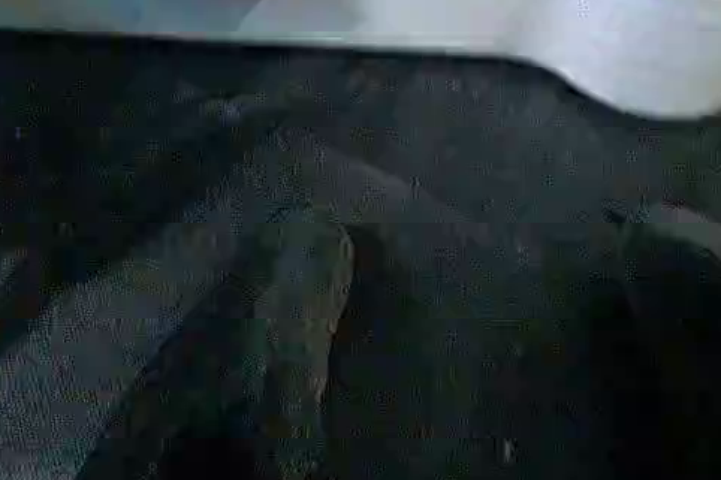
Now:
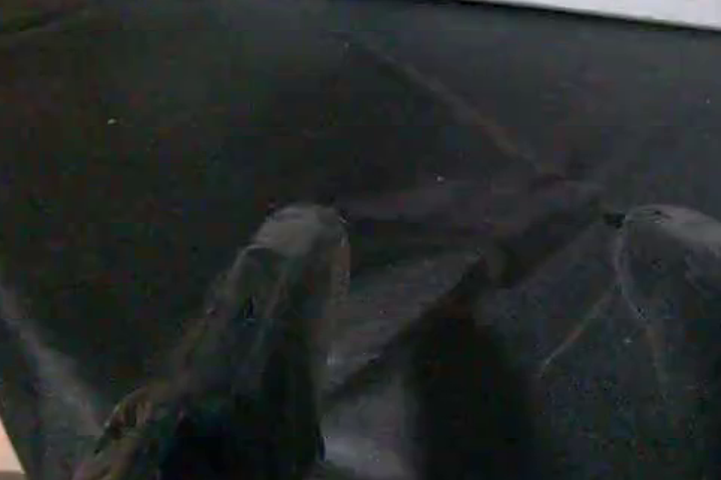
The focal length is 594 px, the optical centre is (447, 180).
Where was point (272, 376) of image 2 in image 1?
on the gripper
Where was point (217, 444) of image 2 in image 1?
on the gripper
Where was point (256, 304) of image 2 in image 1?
on the gripper
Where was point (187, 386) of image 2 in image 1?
on the gripper
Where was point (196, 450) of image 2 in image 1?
on the gripper
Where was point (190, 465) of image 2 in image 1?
on the gripper
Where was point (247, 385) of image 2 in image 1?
on the gripper
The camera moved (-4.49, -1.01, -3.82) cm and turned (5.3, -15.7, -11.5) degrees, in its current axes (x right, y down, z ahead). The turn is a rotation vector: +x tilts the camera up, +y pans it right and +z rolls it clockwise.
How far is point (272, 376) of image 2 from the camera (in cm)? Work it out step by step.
Same point in image 1: it moves with the camera, so can't triangulate
Estimated depth ≈ 7.0 cm
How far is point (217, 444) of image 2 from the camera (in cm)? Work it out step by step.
Same point in image 1: it moves with the camera, so can't triangulate
Estimated depth ≈ 6.1 cm
